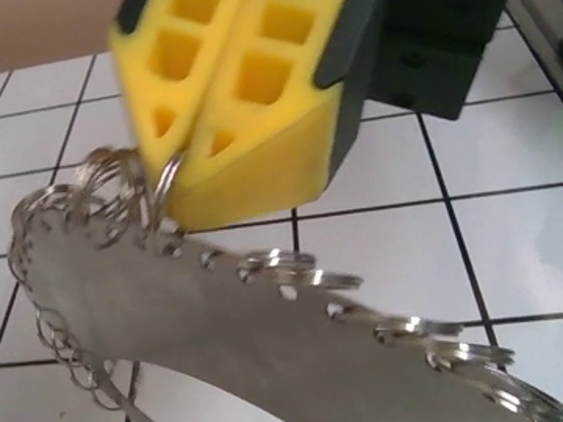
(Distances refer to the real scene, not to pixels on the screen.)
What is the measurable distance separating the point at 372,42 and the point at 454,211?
0.965ft

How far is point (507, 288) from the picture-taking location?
1.197ft

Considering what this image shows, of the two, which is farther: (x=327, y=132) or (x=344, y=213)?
(x=344, y=213)

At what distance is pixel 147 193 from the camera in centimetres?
12.3

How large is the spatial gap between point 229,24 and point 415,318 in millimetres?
266

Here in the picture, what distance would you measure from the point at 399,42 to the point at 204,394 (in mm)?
234

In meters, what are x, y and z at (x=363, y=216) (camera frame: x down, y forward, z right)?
(0.004, 0.422, 0.053)

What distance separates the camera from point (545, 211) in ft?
1.324

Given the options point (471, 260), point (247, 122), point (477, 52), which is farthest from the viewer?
point (471, 260)

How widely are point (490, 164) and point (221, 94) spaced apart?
1.157 ft

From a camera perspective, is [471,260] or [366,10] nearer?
[366,10]

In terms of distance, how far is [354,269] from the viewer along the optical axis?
390 mm

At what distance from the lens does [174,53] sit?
13.0 cm

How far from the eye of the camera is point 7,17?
2.315ft

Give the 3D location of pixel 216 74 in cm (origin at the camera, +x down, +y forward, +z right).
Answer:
(-2.7, 12.5, -1.3)

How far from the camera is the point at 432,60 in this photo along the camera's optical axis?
6.80 inches

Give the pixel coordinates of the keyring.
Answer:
[444,327]

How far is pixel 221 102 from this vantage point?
0.403 feet
